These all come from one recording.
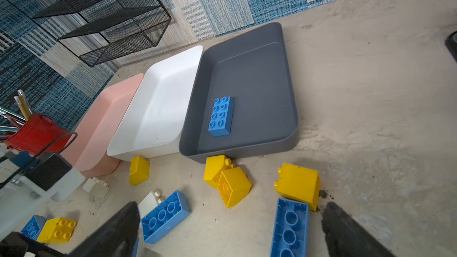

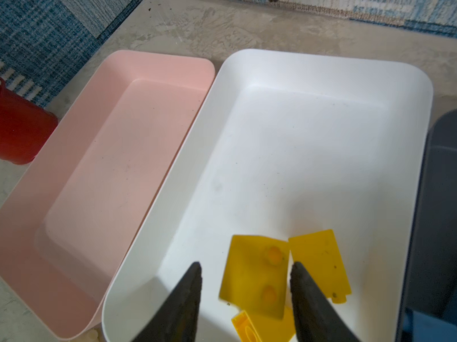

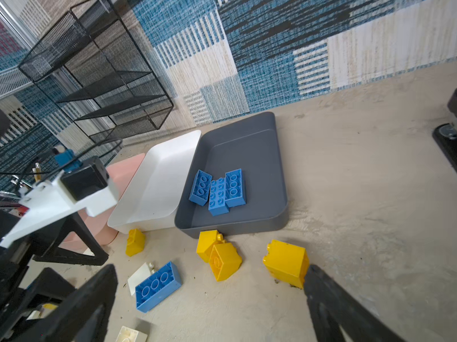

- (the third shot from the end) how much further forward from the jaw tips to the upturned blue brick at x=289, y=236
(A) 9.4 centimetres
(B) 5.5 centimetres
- (B)
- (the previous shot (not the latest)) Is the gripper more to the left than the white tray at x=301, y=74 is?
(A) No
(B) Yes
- (B)
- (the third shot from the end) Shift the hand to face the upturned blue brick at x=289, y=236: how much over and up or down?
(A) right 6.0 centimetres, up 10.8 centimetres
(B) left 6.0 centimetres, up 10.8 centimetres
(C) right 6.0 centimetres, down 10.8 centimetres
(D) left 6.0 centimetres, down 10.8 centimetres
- (C)
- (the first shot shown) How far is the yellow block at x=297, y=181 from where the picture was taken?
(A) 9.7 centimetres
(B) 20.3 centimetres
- (B)
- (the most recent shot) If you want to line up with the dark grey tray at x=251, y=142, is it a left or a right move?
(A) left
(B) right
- (B)
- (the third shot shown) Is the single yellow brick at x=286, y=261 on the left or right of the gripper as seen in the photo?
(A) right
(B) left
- (A)
